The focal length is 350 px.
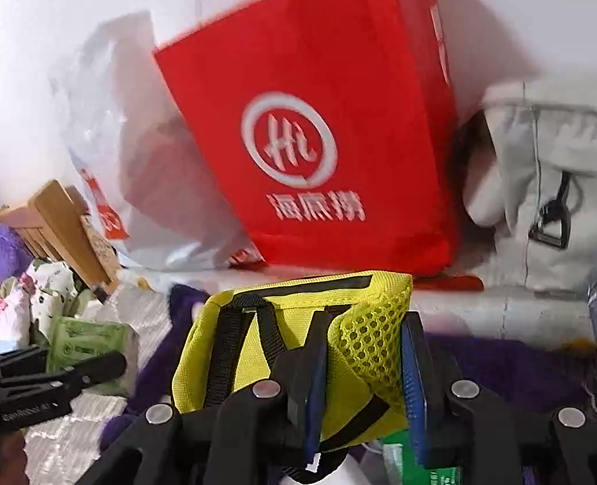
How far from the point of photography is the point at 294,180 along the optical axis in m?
0.304

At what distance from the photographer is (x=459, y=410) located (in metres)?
0.066

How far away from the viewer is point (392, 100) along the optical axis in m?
0.216

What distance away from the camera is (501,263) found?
0.959 ft

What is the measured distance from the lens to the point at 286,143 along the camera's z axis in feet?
0.913

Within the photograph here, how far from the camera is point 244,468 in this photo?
0.054 m

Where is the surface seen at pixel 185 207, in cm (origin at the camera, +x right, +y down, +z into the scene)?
(-13.2, -3.9, 39.5)

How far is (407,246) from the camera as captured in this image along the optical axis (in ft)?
0.978

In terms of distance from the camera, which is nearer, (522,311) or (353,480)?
(353,480)

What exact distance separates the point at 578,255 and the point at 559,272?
0.022 metres

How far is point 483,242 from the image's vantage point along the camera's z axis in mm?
320

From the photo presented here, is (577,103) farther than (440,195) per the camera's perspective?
No

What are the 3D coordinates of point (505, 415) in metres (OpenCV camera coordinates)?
(0.042, 0.038, 0.060)

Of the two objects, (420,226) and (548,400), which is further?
(420,226)

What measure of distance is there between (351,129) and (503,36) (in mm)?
175

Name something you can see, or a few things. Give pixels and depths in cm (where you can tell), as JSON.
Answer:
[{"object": "purple plush", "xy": [2, 246]}, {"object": "beige canvas bag", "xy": [588, 186], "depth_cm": 18.0}, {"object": "yellow pouch", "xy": [267, 347]}]

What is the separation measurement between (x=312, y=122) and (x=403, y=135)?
2.71 inches

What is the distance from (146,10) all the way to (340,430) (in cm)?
42.1
